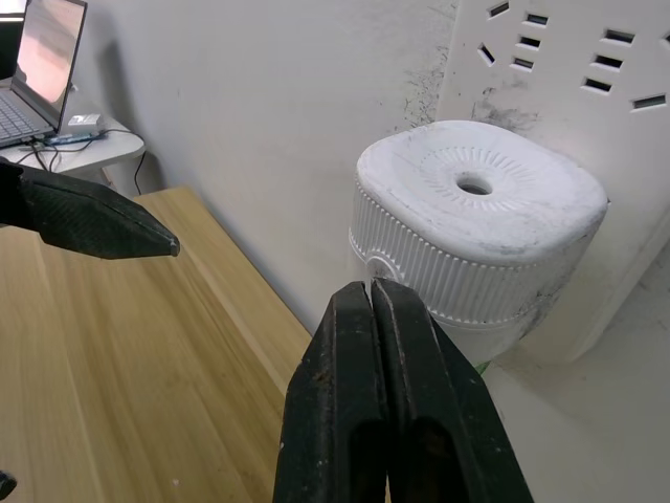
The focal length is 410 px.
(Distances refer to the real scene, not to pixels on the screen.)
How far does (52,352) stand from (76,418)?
7.9 centimetres

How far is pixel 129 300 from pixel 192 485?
8.13 inches

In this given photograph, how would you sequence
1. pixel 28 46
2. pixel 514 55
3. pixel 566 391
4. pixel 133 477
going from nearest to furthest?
pixel 514 55
pixel 566 391
pixel 133 477
pixel 28 46

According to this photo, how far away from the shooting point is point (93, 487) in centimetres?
27.3

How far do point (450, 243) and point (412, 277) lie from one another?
0.042 feet

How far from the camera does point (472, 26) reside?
0.423ft

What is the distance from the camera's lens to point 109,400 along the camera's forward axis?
323 mm

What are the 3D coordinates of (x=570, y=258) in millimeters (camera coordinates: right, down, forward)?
(56, 2, 98)

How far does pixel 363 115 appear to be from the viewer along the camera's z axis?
0.778 feet

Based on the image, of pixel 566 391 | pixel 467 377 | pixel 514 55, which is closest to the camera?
pixel 467 377

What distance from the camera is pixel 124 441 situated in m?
0.299

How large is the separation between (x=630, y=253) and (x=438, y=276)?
65 mm

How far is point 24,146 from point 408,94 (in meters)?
0.777

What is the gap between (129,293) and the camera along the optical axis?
0.417 m

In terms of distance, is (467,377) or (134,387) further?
(134,387)

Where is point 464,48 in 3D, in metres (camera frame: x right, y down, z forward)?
(0.042, -0.067, 0.134)

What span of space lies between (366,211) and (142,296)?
0.378 meters

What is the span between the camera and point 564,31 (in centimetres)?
10.9

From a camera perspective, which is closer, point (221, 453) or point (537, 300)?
point (537, 300)

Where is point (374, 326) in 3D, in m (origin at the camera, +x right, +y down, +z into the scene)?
(0.007, 0.014, 0.075)

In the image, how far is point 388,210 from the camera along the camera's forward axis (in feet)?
0.321

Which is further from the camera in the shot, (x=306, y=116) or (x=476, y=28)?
(x=306, y=116)

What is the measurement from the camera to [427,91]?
193mm
